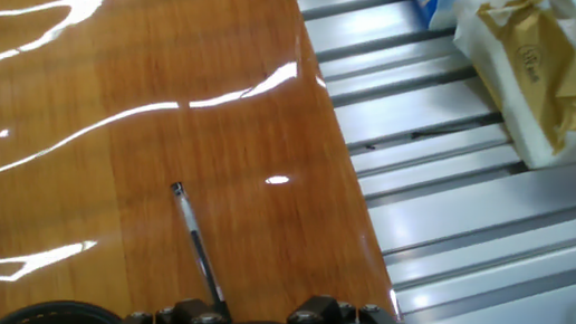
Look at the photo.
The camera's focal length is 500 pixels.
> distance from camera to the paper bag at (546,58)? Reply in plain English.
34.0 centimetres or so.
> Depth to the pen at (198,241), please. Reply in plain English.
It's about 32.9 centimetres away.
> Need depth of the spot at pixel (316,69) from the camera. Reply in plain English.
38.5 centimetres.
